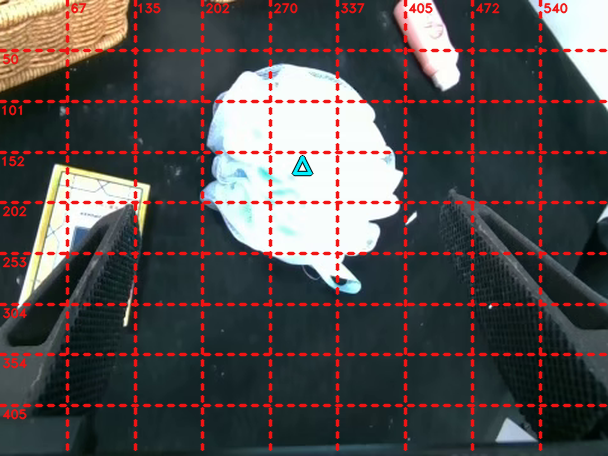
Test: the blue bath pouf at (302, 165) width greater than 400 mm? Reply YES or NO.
NO

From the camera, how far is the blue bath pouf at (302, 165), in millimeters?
around 255 mm

